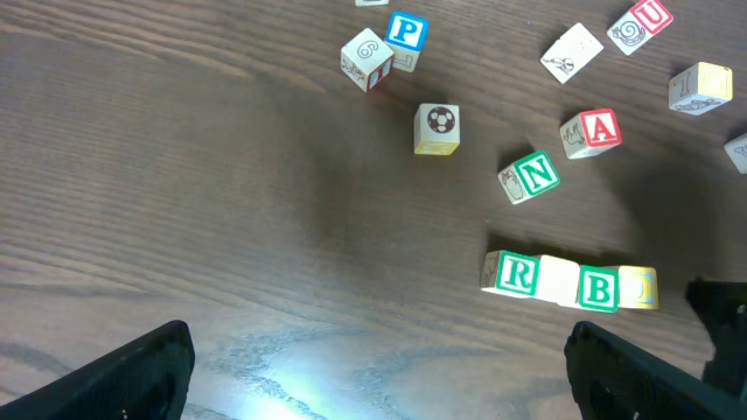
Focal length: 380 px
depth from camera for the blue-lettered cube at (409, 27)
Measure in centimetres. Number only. 30
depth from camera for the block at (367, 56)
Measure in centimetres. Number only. 29
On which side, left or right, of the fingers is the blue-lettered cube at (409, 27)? right
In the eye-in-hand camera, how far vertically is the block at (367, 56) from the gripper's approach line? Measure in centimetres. up 5
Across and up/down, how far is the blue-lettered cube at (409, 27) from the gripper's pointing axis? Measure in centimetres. right 3 and up 7
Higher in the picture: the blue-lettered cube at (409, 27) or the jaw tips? the blue-lettered cube at (409, 27)
